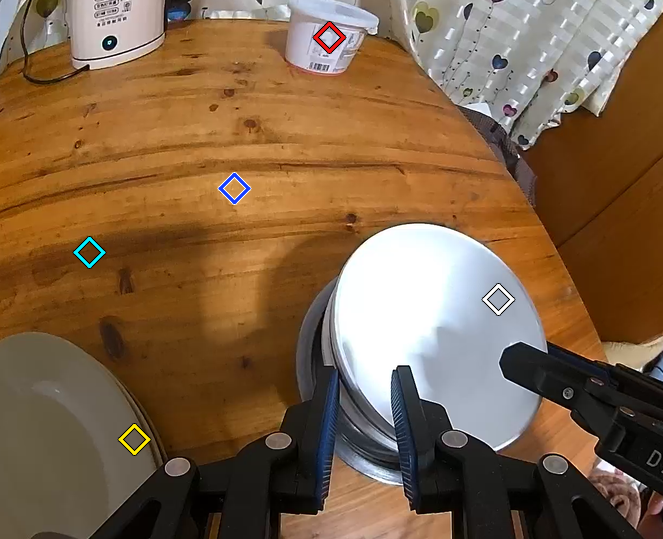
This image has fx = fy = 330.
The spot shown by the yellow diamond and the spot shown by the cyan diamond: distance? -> About 13.7 cm.
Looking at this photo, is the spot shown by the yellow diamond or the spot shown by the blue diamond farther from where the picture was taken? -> It's the spot shown by the blue diamond.
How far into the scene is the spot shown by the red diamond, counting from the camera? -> The depth is 32.8 cm.
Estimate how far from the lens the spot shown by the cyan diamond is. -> 18.7 cm.
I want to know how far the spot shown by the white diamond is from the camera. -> Close to 16.6 cm.
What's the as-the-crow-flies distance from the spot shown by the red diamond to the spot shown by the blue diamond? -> That's roughly 23.8 cm.
